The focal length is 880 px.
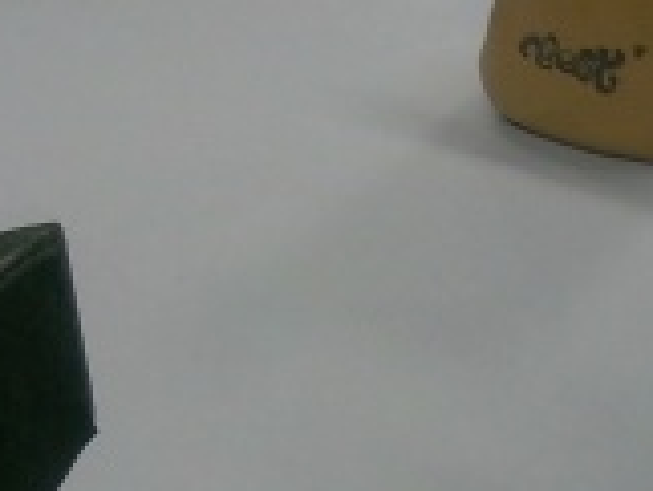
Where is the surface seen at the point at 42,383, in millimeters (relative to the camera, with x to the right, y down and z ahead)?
(-26, 13, 87)

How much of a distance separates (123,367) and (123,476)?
0.035 meters

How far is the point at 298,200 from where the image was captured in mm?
270

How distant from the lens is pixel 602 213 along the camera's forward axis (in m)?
0.242

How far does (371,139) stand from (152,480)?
0.136 m

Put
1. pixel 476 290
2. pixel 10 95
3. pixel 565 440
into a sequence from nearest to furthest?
pixel 565 440, pixel 476 290, pixel 10 95

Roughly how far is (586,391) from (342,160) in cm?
12.0

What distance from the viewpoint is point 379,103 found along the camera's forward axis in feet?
1.005

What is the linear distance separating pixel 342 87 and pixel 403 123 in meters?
0.034

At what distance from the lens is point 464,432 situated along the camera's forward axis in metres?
0.191

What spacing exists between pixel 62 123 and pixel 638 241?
0.674 feet

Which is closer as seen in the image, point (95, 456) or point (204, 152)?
point (95, 456)

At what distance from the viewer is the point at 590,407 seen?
18.9 cm

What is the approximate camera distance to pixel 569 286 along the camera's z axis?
0.221m

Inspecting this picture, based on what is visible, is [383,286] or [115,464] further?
[383,286]

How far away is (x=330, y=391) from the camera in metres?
0.208

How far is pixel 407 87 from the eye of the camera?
12.26 inches

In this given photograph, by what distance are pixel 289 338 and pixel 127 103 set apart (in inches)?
5.70

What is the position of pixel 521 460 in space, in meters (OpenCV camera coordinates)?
(0.042, 0.046, 0.182)

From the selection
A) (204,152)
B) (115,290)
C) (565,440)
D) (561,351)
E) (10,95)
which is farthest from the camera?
(10,95)

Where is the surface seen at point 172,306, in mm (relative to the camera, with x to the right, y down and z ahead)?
(-39, 16, 241)

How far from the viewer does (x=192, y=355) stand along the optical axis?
226 millimetres
